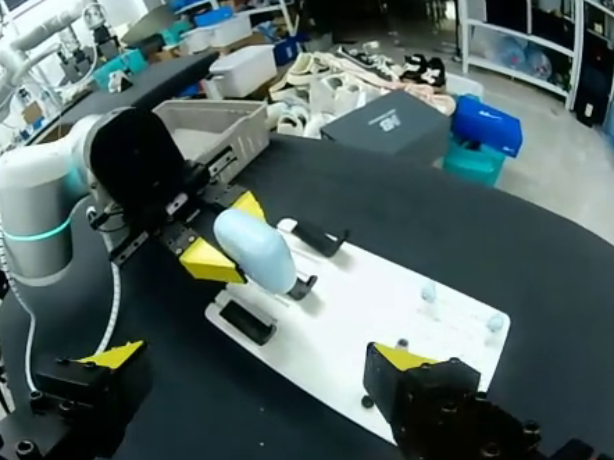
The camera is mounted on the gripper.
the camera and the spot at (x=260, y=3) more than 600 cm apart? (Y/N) N
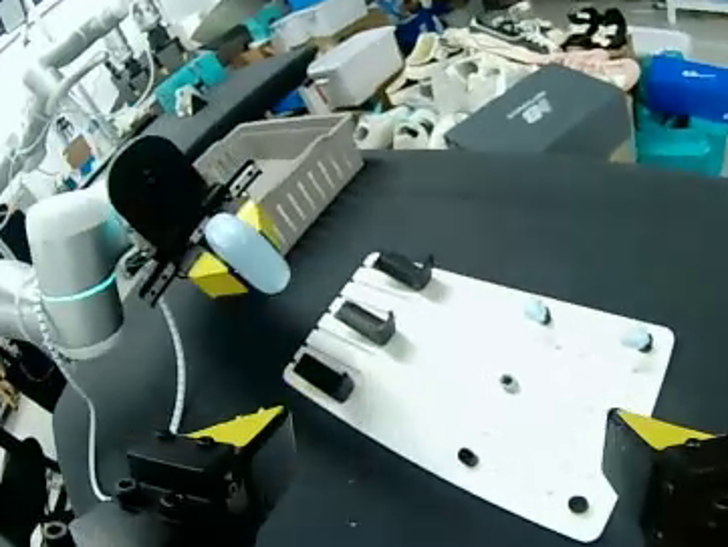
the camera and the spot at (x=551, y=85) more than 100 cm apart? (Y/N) N
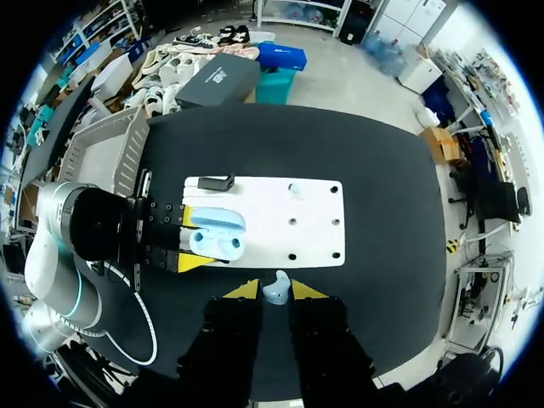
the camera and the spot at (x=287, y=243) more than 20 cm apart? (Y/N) Y
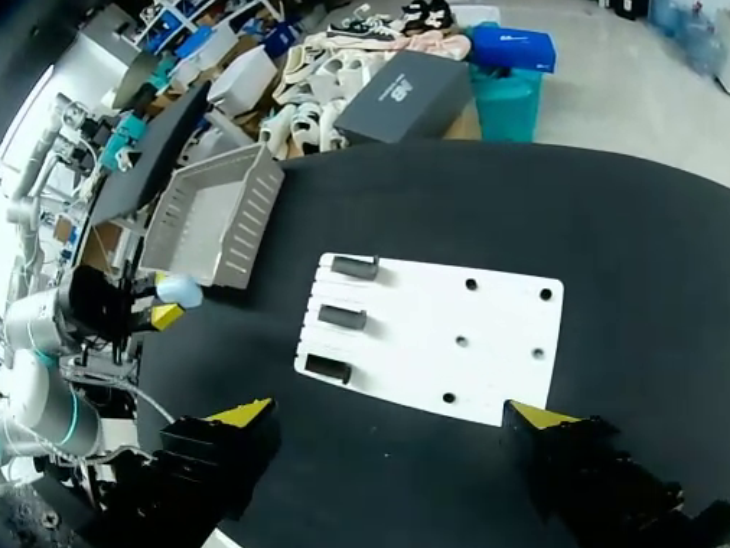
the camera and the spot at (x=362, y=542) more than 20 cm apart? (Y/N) Y
